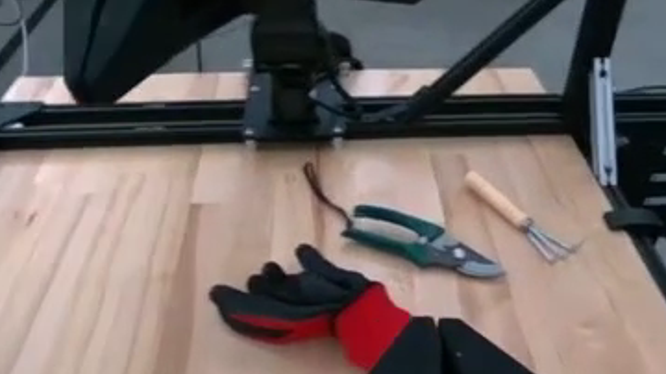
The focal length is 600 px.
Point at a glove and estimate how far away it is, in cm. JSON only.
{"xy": [324, 302], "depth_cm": 49.8}
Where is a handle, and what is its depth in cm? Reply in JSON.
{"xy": [480, 186], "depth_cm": 68.3}
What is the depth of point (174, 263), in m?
0.592
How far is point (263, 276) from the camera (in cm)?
53.4
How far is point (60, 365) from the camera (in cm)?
50.1
